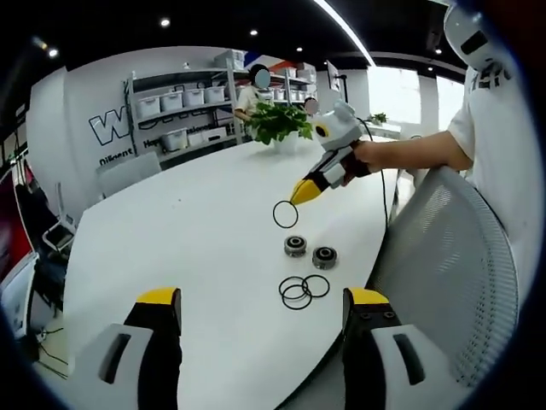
Input: depth check: pixel <155, 225> vs pixel <282, 85>, which is farther
Output: Probably pixel <282, 85>.
Input: depth check: pixel <155, 259> vs pixel <277, 173>, which is farther
Output: Probably pixel <277, 173>.
Input: depth check: pixel <264, 222> vs pixel <320, 120>, which is farther
Output: Probably pixel <264, 222>.
Input: What distance separates pixel <277, 173> from pixel <264, 222>?
Output: My estimate is 12.9 in.
Input: Measure pixel <320, 120> to pixel <165, 164>, straight line.
Output: The distance is about 103.7 in.
